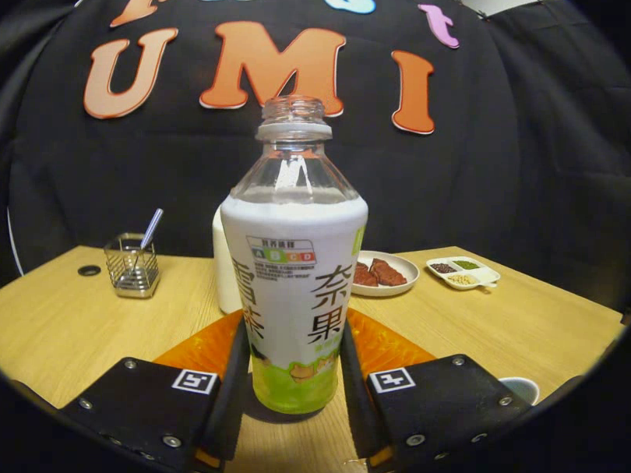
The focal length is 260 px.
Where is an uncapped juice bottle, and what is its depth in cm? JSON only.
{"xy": [294, 281], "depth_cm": 8.4}
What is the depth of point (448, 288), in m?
0.395
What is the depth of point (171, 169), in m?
0.529
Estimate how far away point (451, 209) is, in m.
0.708
